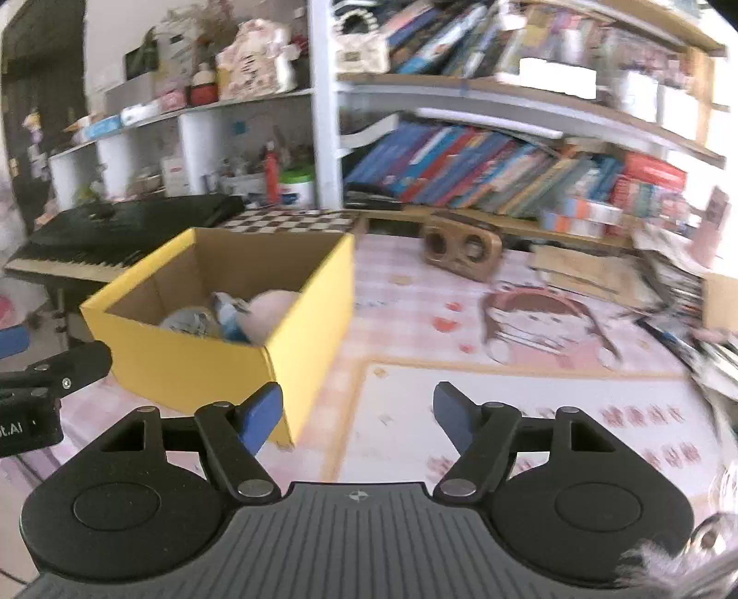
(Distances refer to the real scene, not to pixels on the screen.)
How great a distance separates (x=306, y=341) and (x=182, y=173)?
0.80 metres

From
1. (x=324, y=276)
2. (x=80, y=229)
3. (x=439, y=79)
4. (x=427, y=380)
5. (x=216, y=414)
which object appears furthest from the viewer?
(x=80, y=229)

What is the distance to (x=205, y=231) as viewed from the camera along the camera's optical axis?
0.43 metres

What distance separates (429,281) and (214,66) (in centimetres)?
71.2

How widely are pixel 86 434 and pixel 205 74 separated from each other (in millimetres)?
779

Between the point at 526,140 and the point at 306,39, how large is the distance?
0.50 m

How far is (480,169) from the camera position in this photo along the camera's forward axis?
651mm

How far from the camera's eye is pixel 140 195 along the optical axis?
90.2cm

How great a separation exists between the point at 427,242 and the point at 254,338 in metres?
0.34

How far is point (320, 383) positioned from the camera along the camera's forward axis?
0.34m

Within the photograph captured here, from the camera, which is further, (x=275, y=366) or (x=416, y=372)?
(x=416, y=372)

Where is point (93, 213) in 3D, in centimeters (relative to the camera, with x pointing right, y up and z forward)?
(-81.5, 29.0, 81.7)

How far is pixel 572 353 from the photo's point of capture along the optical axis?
1.228 ft

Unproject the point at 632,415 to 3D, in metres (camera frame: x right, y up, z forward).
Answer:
(0.309, -0.123, 0.278)

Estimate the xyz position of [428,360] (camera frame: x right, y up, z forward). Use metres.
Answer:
(0.082, -0.061, 0.379)

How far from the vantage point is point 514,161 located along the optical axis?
24.37 inches

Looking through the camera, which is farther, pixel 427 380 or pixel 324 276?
pixel 427 380

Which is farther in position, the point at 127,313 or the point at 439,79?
the point at 439,79

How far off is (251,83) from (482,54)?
468 millimetres

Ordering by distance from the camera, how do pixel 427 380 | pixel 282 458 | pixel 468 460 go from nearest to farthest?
pixel 468 460
pixel 282 458
pixel 427 380

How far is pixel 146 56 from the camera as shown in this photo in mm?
756

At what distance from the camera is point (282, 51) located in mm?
522

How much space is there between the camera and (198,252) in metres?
0.45
